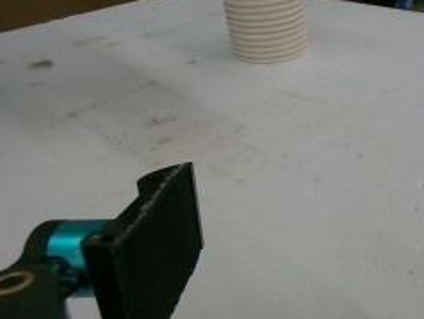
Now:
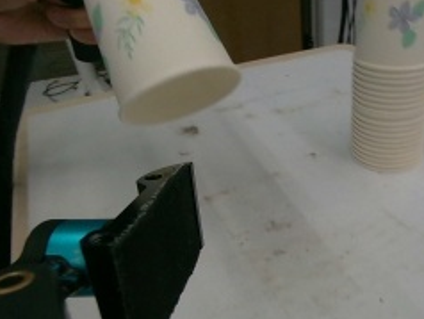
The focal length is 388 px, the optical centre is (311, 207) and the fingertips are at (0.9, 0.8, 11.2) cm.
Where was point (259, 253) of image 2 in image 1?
[141, 146]
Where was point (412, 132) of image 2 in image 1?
[294, 31]
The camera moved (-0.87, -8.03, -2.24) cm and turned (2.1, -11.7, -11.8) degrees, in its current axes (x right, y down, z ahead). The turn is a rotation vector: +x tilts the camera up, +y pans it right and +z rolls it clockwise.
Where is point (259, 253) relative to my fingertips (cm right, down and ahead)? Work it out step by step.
Match in image 1: (141, 146)
Lens distortion: small
Without the rotation = (141, 146) rotated by (-2.1, 11.7, 11.8) degrees = (242, 140)
Parallax in y = 140 − 253 = -113 px
Pixels from centre = 140 − 207 = -67 px
Depth = (focal length × move down − pixels from centre × move ahead) ÷ parallax = (388 × (-8.03) − (-67) × (-2.24)) ÷ (-113) = (-3115.64 − 150.08) ÷ (-113) = -3265.72 ÷ (-113) = 28.9 cm
Right of the camera = (x − centre x) × depth ÷ focal length = (259 − 311) × 28.9 ÷ 388 = -3.9 cm
Down from the camera = (y − centre y) × depth ÷ focal length = (253 − 207) × 28.9 ÷ 388 = 3.4 cm
Offset = (right, down, depth) − fingertips = (-3.9, 3.4, 28.9) − (0.9, 0.8, 11.2) = (-4.8, 2.6, 17.7) cm
If I closed now, would that point be between the fingertips? no
